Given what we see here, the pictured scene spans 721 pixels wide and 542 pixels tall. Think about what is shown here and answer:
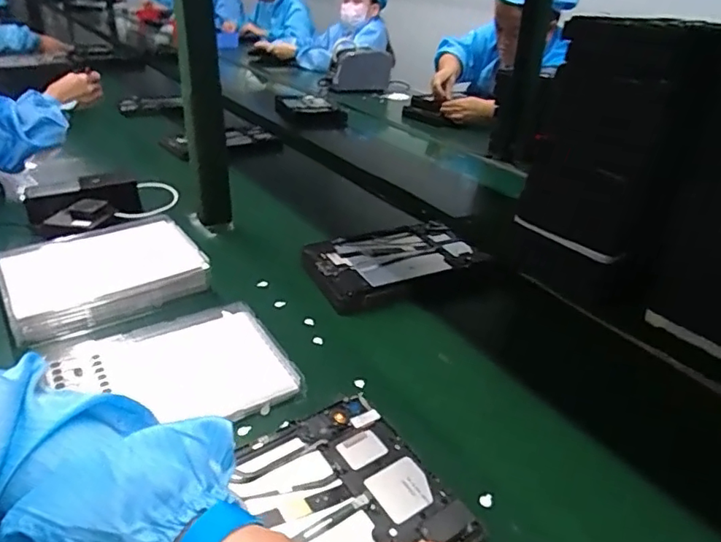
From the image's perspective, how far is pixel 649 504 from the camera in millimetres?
448

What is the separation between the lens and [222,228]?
2.833 ft

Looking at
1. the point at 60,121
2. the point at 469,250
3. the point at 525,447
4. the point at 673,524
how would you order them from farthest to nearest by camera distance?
the point at 60,121
the point at 469,250
the point at 525,447
the point at 673,524

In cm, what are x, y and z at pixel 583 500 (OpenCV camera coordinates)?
(18.6, 19.2, 45.2)

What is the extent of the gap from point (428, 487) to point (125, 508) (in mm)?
197

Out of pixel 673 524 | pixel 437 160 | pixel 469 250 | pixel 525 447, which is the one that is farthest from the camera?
pixel 437 160

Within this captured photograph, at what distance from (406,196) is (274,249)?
31.9cm

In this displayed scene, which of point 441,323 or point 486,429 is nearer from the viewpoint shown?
point 486,429

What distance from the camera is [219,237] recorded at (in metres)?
0.854

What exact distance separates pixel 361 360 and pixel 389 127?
1.130m

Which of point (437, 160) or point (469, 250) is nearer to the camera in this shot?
point (469, 250)

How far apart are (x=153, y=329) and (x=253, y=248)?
236 millimetres

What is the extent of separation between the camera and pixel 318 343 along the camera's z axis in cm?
62.8

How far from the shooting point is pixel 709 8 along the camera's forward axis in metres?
1.006

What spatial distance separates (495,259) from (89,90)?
2.642 feet

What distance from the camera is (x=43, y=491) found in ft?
1.060

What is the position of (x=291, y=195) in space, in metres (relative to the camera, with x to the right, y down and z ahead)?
(-0.148, -0.163, 1.188)

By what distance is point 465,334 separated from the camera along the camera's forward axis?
0.686 meters

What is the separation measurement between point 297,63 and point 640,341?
6.654ft

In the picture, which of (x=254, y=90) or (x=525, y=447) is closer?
(x=525, y=447)

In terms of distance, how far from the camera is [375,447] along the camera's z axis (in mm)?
422

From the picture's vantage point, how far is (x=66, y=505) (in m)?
0.311

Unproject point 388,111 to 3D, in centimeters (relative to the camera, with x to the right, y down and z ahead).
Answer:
(9.7, -54.6, 186.4)
